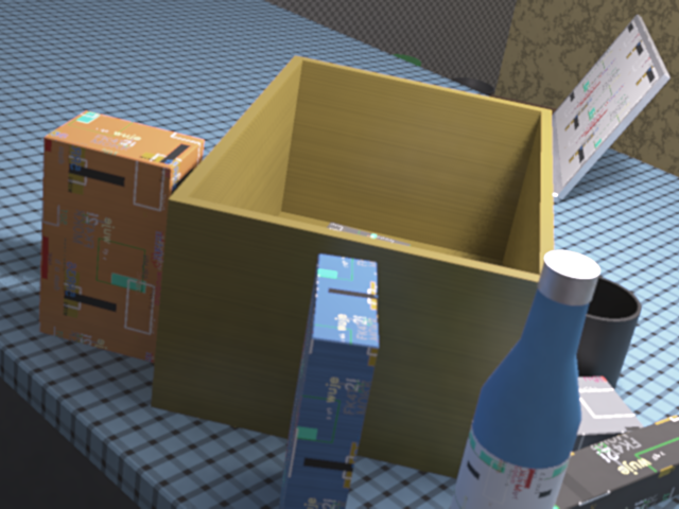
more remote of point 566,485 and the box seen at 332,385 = Point 566,485
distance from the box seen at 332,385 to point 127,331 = 288 millimeters
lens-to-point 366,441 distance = 732 millimeters
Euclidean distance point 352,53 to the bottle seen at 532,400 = 1187 millimeters
